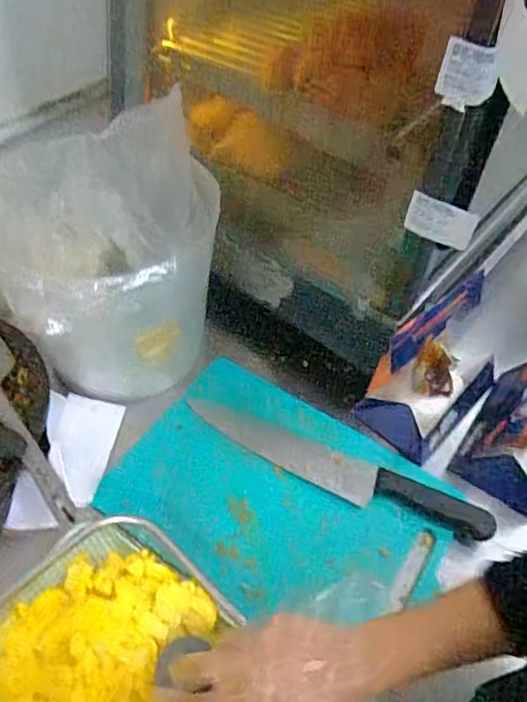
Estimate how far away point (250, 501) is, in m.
0.623
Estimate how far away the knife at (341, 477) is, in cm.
64.2
